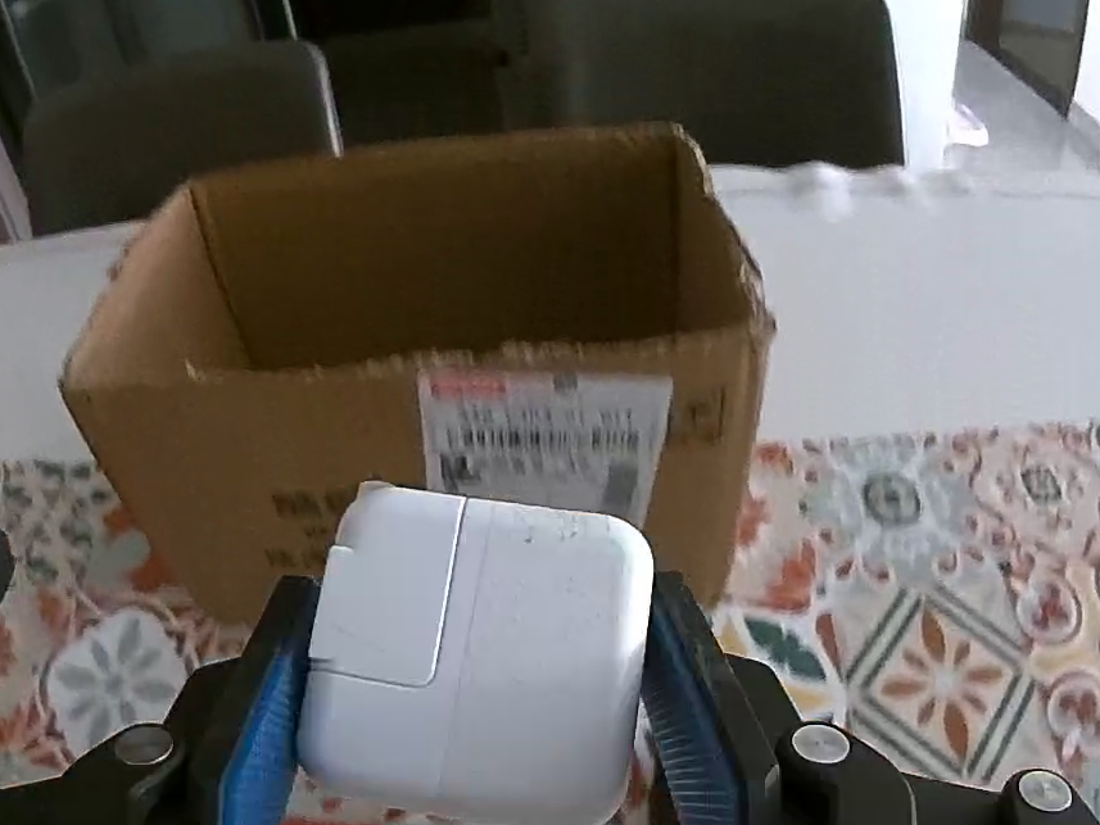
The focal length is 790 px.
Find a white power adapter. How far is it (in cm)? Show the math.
Pixel: (478, 639)
Edges: (312, 637), (639, 684)
Size in the image = √((639 − 312)² + (684 − 637)²) = 330 px
Physical size ≈ 4.2 cm
Distance from the camera = focal length × physical size / size in the image = 790 × 4.2 / 330 = 10.1 cm
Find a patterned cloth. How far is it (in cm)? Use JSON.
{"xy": [1048, 616], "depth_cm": 28.1}
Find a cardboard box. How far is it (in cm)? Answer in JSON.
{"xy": [456, 314], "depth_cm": 39.2}
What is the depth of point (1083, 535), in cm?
30.6
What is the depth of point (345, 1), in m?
2.499
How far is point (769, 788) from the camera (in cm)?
6.7
